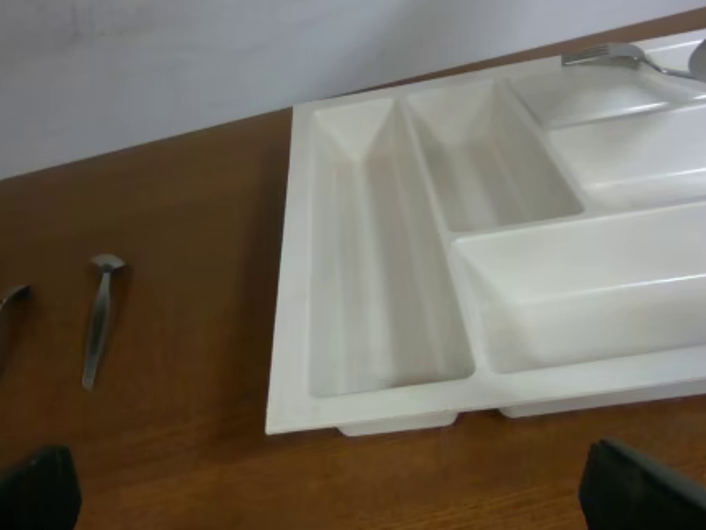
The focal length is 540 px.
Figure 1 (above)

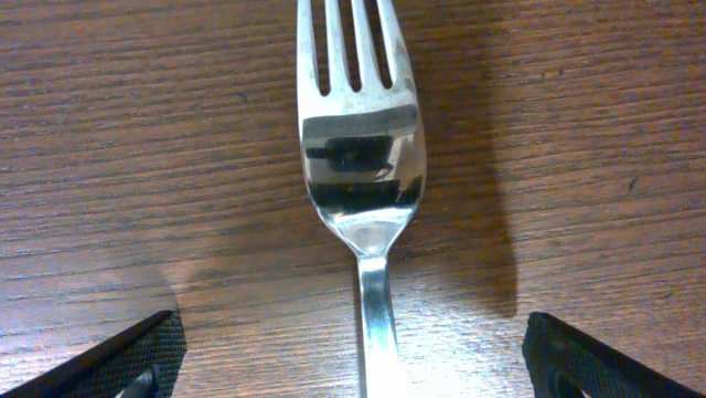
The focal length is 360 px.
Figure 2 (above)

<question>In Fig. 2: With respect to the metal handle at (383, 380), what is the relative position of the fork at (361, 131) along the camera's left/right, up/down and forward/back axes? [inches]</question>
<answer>0.3 left, 2.6 up and 1.0 back</answer>
